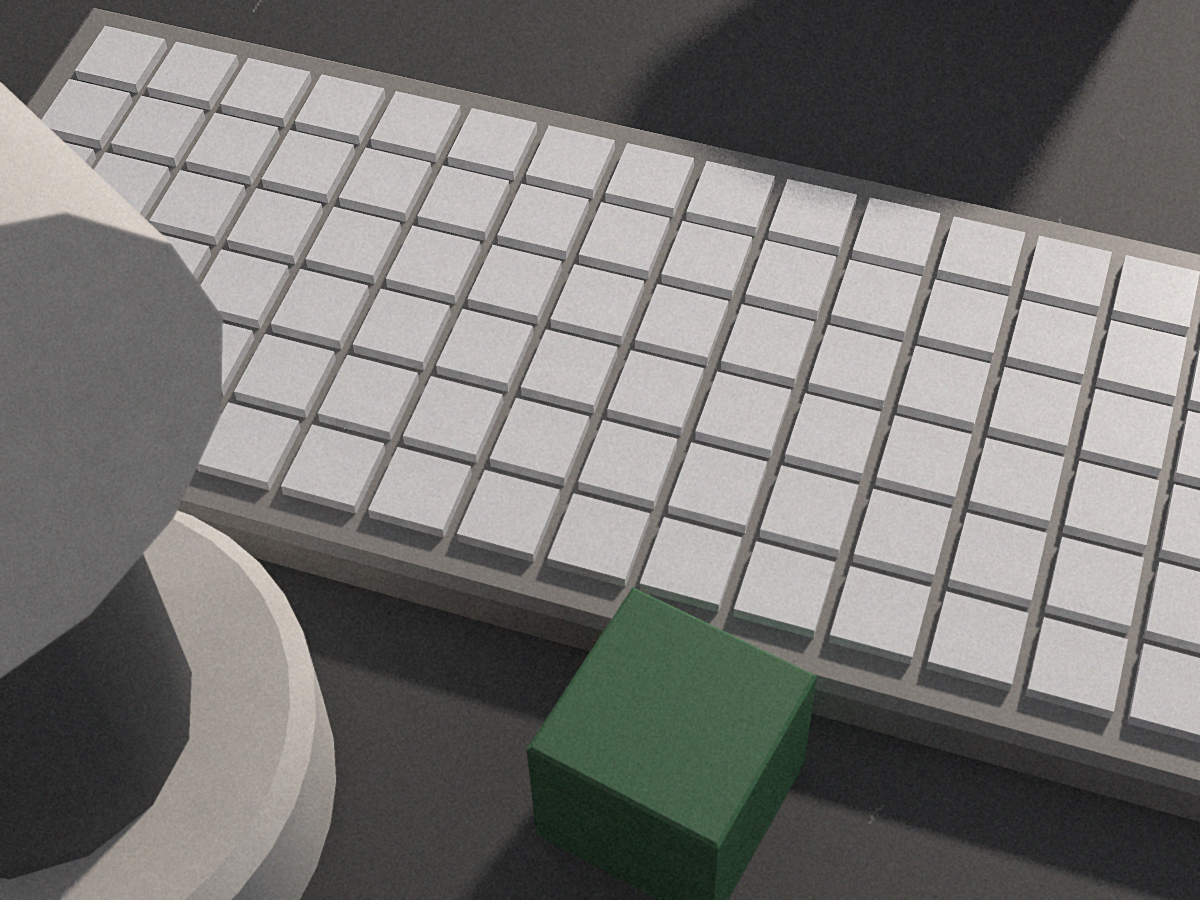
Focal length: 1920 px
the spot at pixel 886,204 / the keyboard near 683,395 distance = 7.0 cm
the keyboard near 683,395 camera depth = 39.9 cm
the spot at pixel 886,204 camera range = 42.8 cm
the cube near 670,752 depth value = 33.0 cm
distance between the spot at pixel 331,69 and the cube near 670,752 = 20.8 cm
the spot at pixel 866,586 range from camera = 37.2 cm
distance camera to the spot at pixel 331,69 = 46.0 cm
